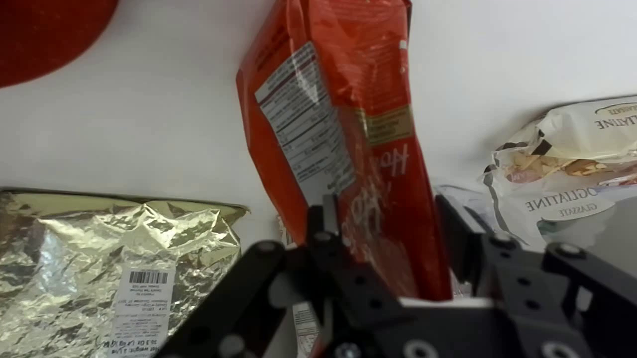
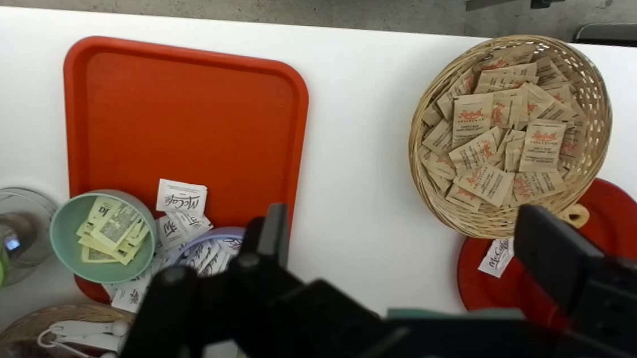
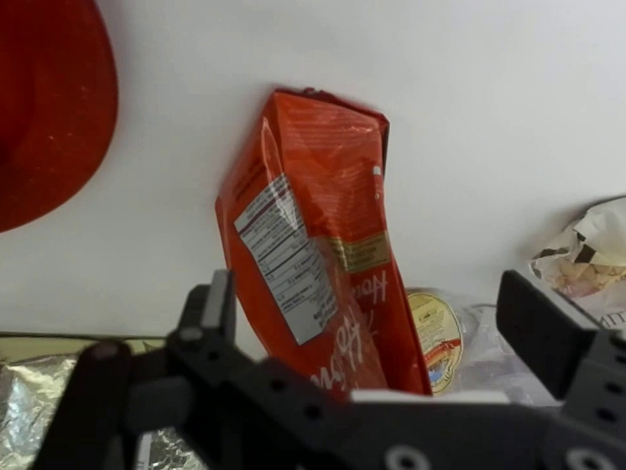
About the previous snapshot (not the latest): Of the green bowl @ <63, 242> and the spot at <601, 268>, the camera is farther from the green bowl @ <63, 242>.
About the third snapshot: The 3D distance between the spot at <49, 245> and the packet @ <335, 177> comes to 211 millimeters.
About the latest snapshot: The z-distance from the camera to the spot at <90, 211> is 291 millimeters.
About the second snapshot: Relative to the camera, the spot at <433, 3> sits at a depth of 1340 millimeters.
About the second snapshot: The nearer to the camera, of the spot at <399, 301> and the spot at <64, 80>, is the spot at <64, 80>.
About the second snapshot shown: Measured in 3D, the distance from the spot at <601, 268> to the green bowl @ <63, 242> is 556 millimeters.
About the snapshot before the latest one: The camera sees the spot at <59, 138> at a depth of 513 millimeters.
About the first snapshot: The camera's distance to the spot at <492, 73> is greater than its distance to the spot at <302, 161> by 92 millimeters.
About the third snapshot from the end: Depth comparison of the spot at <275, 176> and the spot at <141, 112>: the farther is the spot at <141, 112>.
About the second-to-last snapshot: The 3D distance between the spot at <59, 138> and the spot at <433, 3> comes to 1199 millimeters.
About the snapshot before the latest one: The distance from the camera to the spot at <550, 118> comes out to 475 millimeters.
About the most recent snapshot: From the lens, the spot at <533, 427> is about 93 millimeters away.
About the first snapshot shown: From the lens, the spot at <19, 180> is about 340 millimeters away.
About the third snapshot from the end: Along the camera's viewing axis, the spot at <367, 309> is 86 millimeters out.
